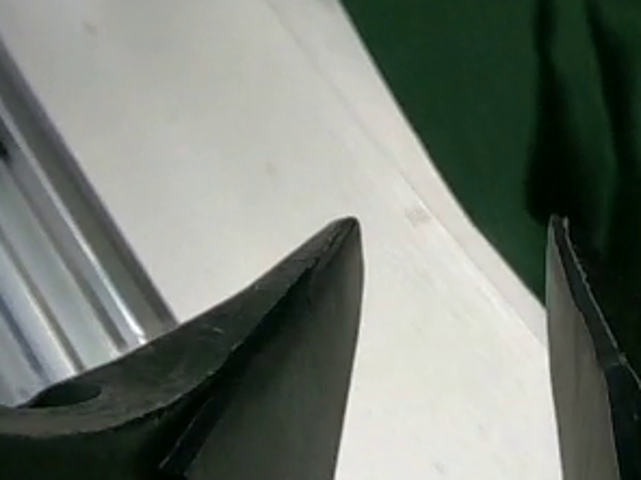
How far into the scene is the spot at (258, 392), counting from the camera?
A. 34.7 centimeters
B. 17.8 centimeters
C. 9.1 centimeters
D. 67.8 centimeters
C
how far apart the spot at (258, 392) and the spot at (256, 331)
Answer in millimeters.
9 millimeters
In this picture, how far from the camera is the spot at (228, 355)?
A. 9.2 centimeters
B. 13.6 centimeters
A
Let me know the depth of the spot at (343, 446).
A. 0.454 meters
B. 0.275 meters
B
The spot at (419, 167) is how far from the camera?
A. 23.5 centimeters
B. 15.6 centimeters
A
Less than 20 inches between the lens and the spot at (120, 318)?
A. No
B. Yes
B
